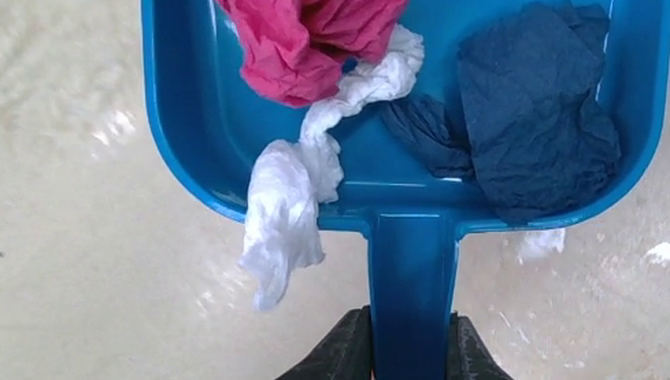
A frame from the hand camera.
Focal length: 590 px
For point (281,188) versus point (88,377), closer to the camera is point (281,188).
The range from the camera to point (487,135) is 5.2 inches.
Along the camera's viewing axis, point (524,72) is 5.2 inches out.
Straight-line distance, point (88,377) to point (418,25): 8.7 inches.
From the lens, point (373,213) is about 5.4 inches away.
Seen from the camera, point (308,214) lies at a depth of 5.1 inches.
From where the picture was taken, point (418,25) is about 5.8 inches away.
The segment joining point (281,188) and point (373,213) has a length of 0.9 inches.
